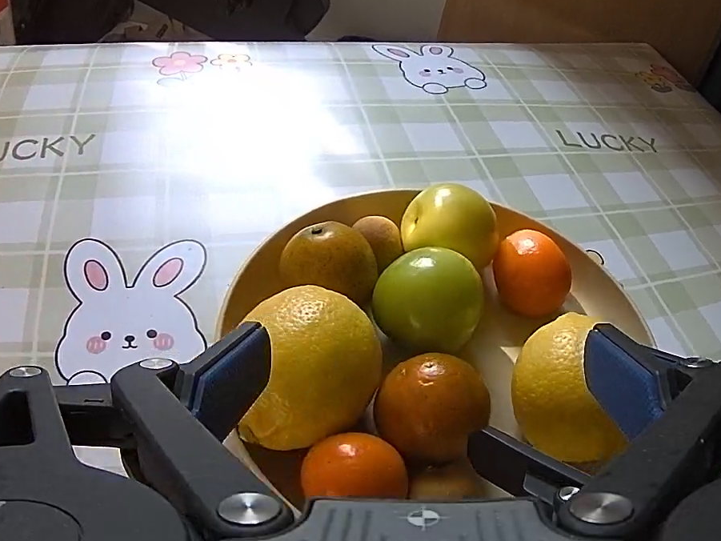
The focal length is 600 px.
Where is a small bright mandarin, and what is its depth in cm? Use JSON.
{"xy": [531, 273], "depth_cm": 26.4}
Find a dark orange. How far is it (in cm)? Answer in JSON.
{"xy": [431, 407], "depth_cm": 19.1}
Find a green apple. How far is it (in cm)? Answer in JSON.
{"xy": [430, 297], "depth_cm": 22.8}
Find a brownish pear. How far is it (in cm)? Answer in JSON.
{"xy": [327, 263], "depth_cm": 23.6}
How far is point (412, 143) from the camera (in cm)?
37.5
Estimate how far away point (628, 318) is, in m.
0.27
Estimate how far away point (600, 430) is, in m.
0.19
